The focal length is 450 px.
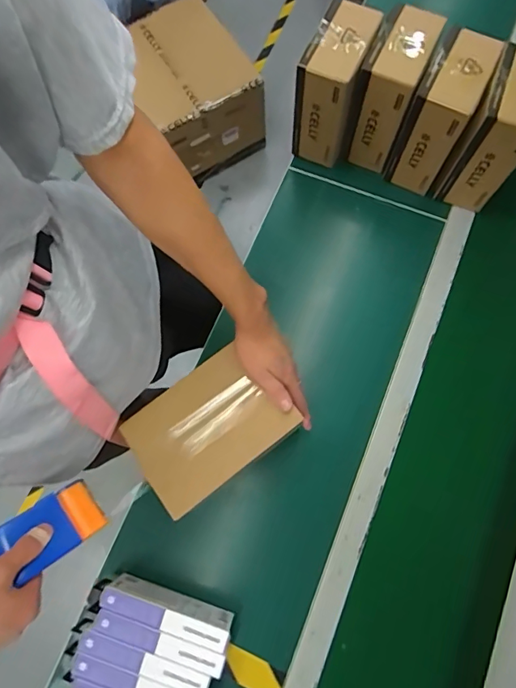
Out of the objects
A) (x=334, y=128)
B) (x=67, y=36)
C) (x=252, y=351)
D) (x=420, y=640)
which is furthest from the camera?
(x=334, y=128)

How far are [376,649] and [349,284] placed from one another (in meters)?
0.597

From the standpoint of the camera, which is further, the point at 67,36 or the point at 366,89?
the point at 366,89

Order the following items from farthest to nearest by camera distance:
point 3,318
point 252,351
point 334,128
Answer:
point 334,128 → point 252,351 → point 3,318

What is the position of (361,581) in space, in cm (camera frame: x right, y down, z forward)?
(15.3, 34.8, 67.9)

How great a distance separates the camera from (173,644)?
0.593m

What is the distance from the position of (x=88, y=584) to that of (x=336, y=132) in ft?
4.977

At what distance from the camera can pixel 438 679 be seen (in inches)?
23.01

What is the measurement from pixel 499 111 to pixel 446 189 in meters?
0.174

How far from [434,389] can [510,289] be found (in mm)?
180

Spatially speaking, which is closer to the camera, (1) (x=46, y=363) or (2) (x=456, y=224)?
(1) (x=46, y=363)

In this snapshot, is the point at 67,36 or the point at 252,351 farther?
the point at 252,351

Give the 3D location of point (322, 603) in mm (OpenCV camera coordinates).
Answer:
(94, 373, 668)

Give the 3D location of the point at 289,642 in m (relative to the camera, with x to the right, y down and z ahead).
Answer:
(0.058, 0.542, 0.845)

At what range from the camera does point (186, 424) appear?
0.568 meters

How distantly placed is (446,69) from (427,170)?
0.149m

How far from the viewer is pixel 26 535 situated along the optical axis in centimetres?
43.9

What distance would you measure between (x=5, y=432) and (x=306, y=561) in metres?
0.678

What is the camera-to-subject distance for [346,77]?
2.118 ft

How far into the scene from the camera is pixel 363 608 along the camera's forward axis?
2.183 feet

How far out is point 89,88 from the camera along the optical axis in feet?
1.029

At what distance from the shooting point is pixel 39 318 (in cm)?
42.0

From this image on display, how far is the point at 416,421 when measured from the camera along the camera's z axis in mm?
683
